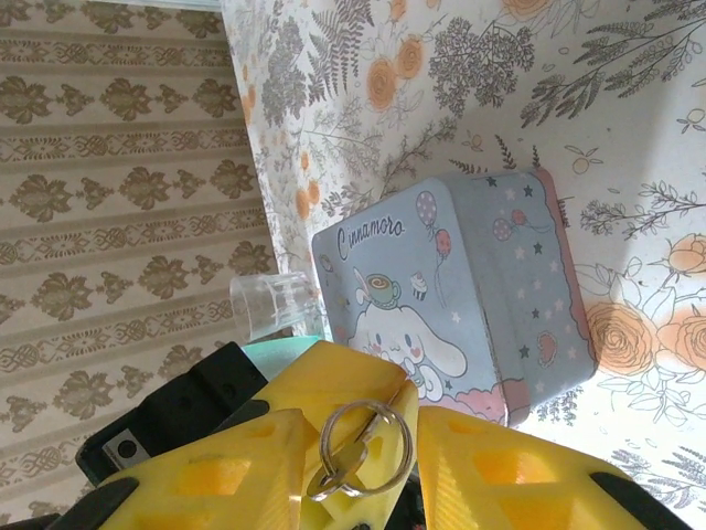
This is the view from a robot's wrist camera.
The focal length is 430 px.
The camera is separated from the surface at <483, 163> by 0.27 meters.
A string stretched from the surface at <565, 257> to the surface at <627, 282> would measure 0.03 meters.
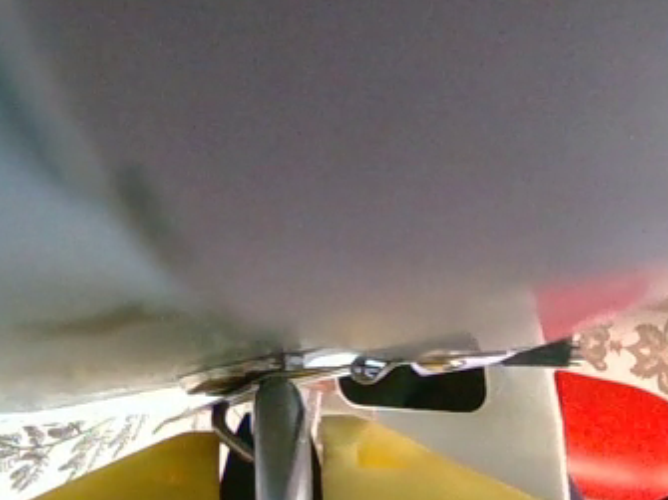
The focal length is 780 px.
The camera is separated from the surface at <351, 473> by 0.08 meters.
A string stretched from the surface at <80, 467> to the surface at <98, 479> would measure 0.18 meters.
